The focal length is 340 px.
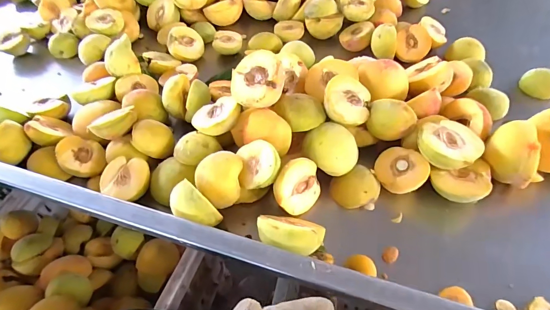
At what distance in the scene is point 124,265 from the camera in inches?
22.84

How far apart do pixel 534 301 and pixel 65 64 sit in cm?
78.4

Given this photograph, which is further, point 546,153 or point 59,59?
point 59,59

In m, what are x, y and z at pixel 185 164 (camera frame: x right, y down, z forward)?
(-0.105, 0.011, 0.397)

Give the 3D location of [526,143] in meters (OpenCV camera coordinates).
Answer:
(0.267, -0.012, 0.360)

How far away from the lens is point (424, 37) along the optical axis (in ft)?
1.841

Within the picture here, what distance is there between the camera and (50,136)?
44.5cm

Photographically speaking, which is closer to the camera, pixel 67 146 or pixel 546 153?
pixel 546 153

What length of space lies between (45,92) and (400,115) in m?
0.580

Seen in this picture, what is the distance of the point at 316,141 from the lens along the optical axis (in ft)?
1.260

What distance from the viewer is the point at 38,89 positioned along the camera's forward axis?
582 millimetres

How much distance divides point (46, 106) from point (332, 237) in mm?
442

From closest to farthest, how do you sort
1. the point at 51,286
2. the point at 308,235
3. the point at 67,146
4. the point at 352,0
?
the point at 308,235
the point at 67,146
the point at 51,286
the point at 352,0

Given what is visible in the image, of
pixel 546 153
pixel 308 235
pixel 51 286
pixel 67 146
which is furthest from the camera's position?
pixel 51 286

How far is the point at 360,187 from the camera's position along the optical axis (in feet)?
1.248

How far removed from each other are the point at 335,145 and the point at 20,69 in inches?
25.92

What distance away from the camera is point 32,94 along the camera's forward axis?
1.899 feet

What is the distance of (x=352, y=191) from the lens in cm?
38.4

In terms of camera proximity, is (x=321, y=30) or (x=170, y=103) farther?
(x=321, y=30)

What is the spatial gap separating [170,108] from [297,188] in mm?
218

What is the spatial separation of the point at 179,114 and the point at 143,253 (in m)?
0.238

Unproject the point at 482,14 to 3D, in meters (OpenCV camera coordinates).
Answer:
(0.420, -0.285, 0.686)

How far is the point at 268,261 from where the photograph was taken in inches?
11.80
